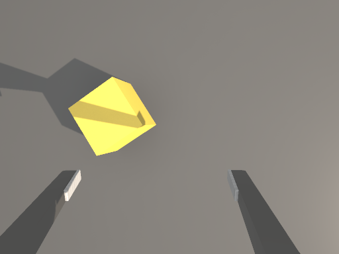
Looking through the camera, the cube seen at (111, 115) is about 0.197 meters away.
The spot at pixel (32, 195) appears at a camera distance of 0.250 meters.
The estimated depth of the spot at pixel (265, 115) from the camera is 0.214 meters.
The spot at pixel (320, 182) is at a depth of 0.208 meters.
